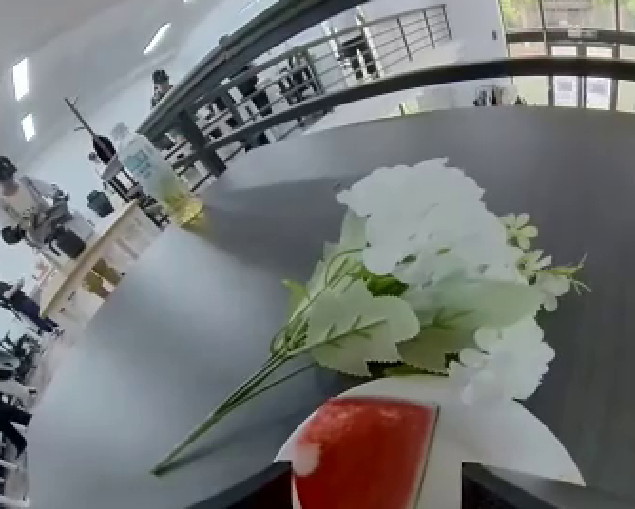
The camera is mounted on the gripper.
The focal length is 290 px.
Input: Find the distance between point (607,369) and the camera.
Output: 3.3 inches
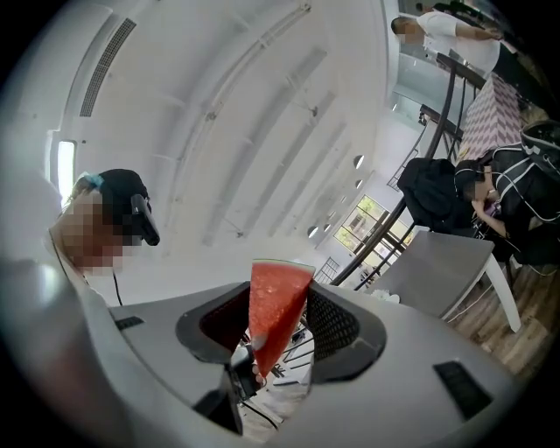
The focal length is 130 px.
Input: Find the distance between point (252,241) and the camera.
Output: 185.3 inches
